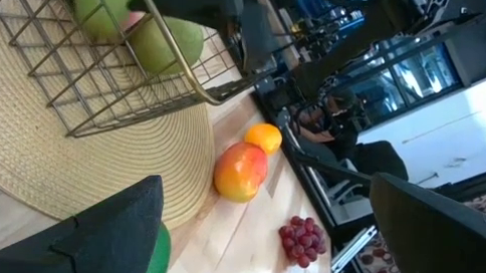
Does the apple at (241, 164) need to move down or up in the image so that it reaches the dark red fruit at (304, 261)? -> down
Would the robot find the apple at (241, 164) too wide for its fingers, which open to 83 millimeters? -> No
